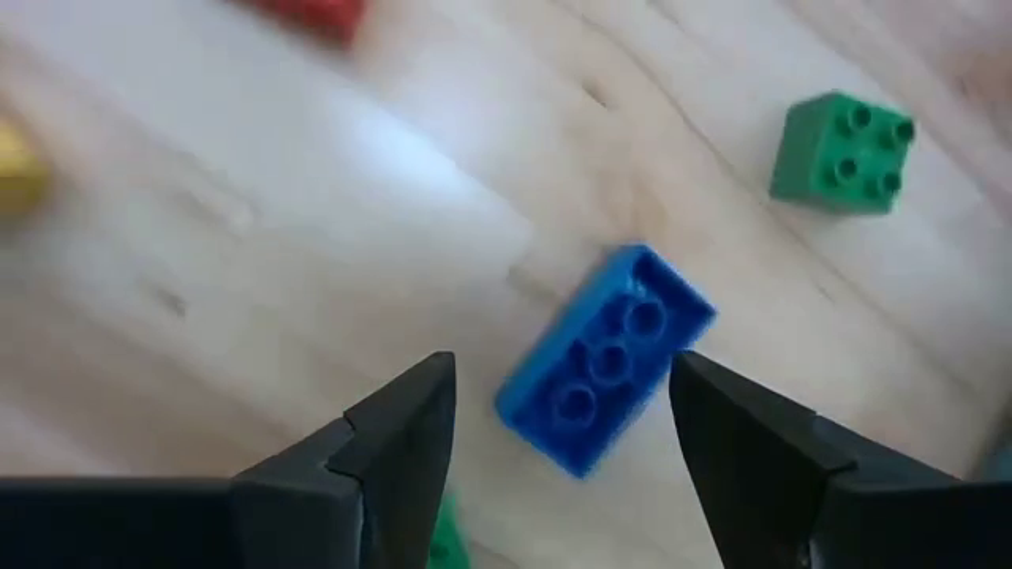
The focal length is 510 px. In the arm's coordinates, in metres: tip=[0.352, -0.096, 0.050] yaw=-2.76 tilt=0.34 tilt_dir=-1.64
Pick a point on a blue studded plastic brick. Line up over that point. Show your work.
Blue studded plastic brick: pixel (581, 386)
Spot straight below the gripper: (521, 336)
Gap right in the picture: about 0.016 m
Gap up in the picture: about -0.013 m
Picture right, in the arm's axes = (cos(yaw), sin(yaw)) = (cos(-2.76), sin(-2.76)) = (-0.928, -0.372)
Picture up, in the arm's axes = (-sin(yaw), cos(yaw)) = (0.372, -0.928)
Move = gap right * picture right + gap up * picture up = 0.016 * (-0.928, -0.372) + (-0.013) * (0.372, -0.928) = (-0.020, 0.006) m
Target = tip + move = (0.352, -0.096) + (-0.020, 0.006) = (0.332, -0.090) m
Length of the move = sqrt((-0.020)^2 + 0.006^2) = 0.021 m
Lined up before moving (within 0.02 m)? 0.021 >= 0.02, so no
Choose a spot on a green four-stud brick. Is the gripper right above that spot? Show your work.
Green four-stud brick: pixel (848, 136)
Spot straight below the gripper: (521, 336)
Gap right in the picture: about 0.097 m
Gap up in the picture: about 0.062 m
Picture right, in the arm's axes = (cos(yaw), sin(yaw)) = (cos(-2.76), sin(-2.76)) = (-0.928, -0.372)
Picture up, in the arm's axes = (-sin(yaw), cos(yaw)) = (0.372, -0.928)
Move = gap right * picture right + gap up * picture up = 0.097 * (-0.928, -0.372) + 0.062 * (0.372, -0.928) = (-0.067, -0.094) m
Target = tip + move = (0.352, -0.096) + (-0.067, -0.094) = (0.285, -0.190) m
Length of the move = sqrt((-0.067)^2 + (-0.094)^2) = 0.115 m
Lined up (within 0.02 m)? 0.115 >= 0.02, so no
